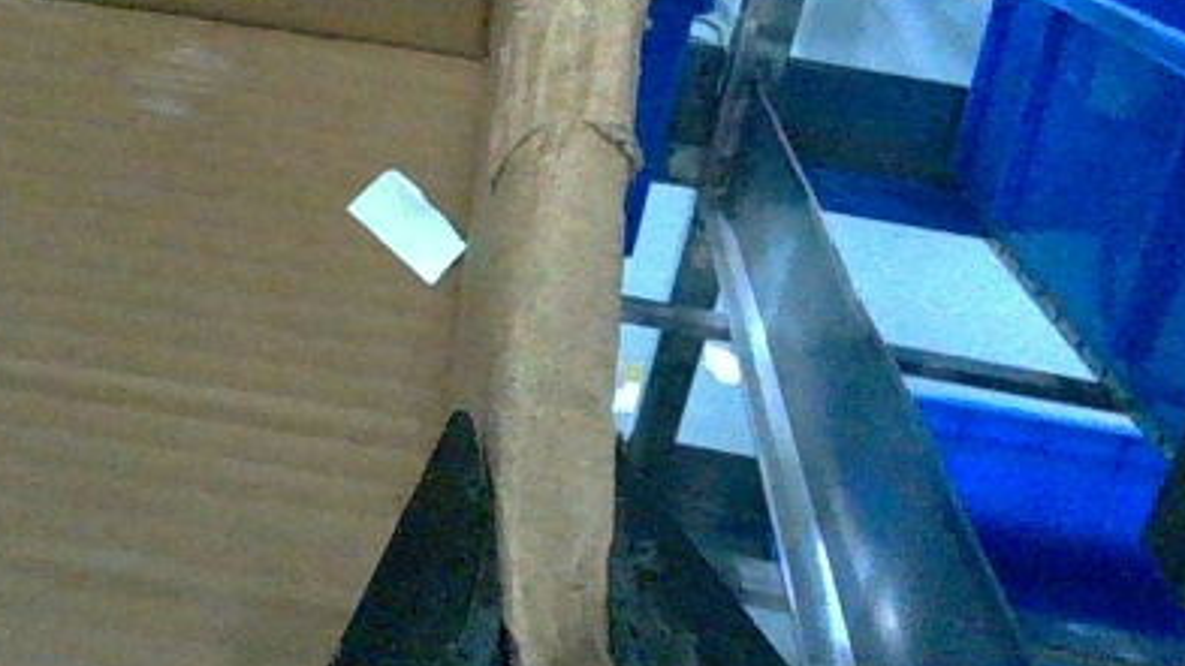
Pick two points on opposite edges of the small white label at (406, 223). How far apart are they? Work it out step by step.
Actual size ≈ 2.9 cm
Opposite edges: (369, 186), (450, 267)
Apparent size = sqrt((450 - 369)^2 + (267 - 186)^2) = 115 px
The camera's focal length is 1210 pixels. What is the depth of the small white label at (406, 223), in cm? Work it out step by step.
Distance from the camera = focal length * actual size / apparent size = 1210 * 2.9 / 115 = 30.5 cm
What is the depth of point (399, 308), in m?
0.284
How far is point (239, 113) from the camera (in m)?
0.312
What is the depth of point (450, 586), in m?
0.074
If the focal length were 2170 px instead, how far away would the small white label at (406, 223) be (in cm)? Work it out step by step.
Distance from the camera = focal length * actual size / apparent size = 2170 * 2.9 / 115 = 54.7 cm
